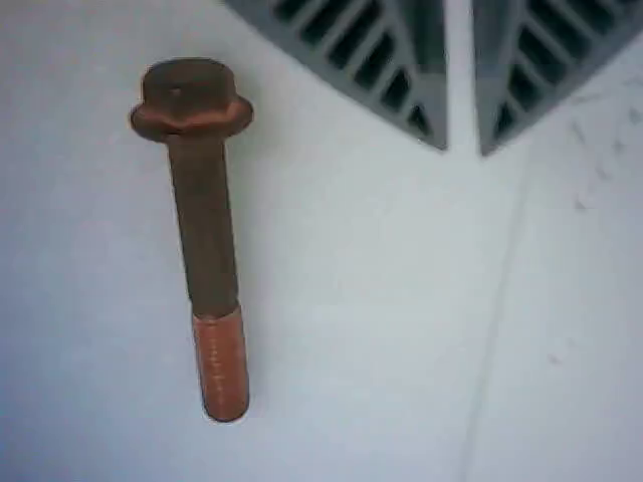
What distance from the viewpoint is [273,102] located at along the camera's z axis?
185 mm

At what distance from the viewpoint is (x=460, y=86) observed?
17.3cm

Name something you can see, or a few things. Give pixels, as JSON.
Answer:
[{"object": "paper", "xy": [403, 300]}]
